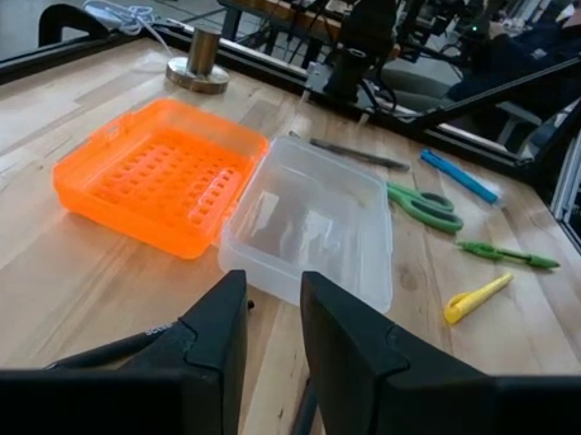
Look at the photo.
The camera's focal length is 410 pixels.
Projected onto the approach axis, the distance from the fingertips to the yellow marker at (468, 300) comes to 22.3 centimetres.
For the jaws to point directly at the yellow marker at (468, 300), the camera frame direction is down.
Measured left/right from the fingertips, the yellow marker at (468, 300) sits 19.2 centimetres right.
